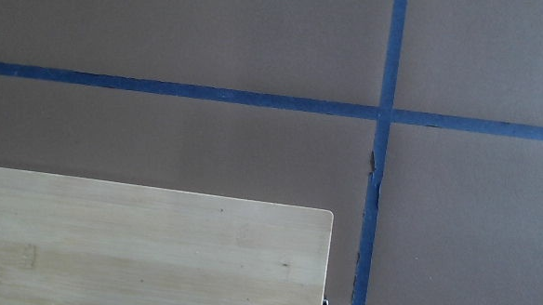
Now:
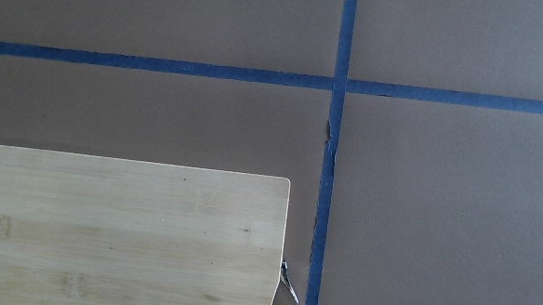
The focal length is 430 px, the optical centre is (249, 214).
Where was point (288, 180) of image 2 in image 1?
[331, 213]
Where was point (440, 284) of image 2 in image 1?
out of view
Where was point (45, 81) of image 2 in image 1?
[79, 105]
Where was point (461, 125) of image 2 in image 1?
[513, 159]
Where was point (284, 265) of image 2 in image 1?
[325, 303]
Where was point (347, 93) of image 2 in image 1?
[392, 123]
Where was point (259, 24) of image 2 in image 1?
[302, 51]
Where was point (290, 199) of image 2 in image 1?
[331, 232]
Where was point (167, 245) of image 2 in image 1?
[201, 279]
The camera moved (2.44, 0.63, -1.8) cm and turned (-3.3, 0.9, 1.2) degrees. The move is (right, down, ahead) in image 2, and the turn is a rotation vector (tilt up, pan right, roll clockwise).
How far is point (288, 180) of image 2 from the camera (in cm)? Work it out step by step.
Match in image 1: (331, 213)
Lens distortion: small
Corrected for the turn = (331, 213) rotated by (3.3, -0.9, -1.2) degrees = (324, 187)
Parallax in x = 324 - 288 = 36 px
Pixels from centre = 324 - 249 = 75 px
Depth = (focal length · move right - pixels from centre · move ahead) / parallax = (430 · 2.44 - 75 · (-1.8)) / 36 = (1049.2 - (-135)) / 36 = 1184.2 / 36 = 32.9 cm
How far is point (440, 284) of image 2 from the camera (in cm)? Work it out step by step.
Match in image 1: out of view, so can't triangulate
Depth by eye ≈ 34.9 cm
